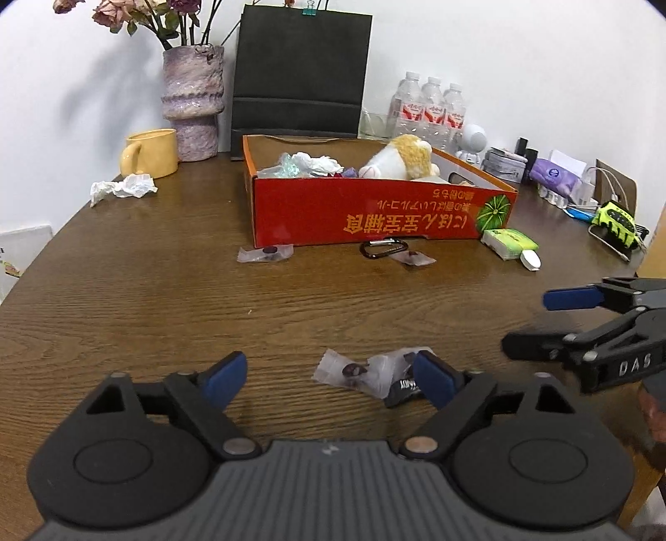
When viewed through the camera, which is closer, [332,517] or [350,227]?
[332,517]

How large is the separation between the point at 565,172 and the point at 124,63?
43.87 inches

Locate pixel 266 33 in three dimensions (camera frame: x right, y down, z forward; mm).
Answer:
(-123, -462, 444)

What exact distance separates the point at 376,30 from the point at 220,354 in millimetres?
751

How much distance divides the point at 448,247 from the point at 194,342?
0.285 metres

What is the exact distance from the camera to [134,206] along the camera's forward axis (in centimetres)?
36.3

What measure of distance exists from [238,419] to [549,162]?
0.900m

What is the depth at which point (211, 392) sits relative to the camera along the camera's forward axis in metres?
0.104

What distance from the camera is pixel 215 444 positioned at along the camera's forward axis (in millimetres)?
58

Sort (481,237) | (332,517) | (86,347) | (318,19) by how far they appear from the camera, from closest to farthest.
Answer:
1. (332,517)
2. (86,347)
3. (481,237)
4. (318,19)

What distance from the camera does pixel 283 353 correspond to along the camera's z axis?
0.193 meters

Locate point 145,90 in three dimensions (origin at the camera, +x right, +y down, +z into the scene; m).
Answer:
(-0.426, -0.431, 0.518)

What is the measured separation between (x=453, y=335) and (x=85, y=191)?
87.2 cm

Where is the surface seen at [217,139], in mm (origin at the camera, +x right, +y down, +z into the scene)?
(-242, -296, 584)

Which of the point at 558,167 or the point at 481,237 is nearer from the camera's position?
the point at 481,237

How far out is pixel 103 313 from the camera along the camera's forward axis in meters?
0.197

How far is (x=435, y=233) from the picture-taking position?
34.5 centimetres

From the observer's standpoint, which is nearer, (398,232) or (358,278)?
(358,278)

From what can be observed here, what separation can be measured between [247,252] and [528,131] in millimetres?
972

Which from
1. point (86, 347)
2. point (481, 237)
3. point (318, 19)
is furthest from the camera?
point (318, 19)

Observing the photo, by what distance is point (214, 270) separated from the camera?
0.259 metres

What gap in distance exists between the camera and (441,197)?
0.314 metres

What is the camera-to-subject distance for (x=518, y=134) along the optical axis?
771 mm
